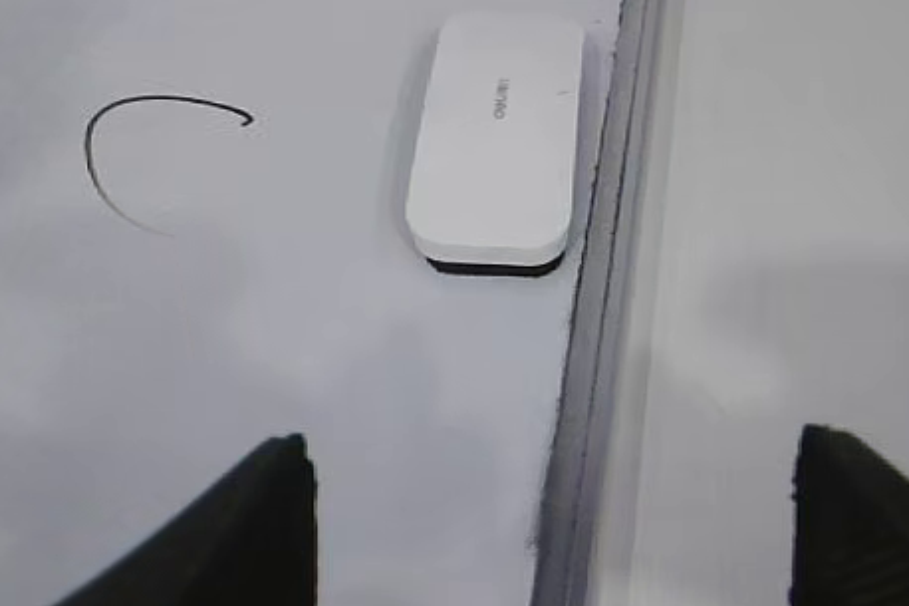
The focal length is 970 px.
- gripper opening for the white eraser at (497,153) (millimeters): 61
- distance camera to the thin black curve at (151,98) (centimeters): 43.6
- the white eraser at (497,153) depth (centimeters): 37.4
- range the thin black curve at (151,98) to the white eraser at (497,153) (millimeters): 172
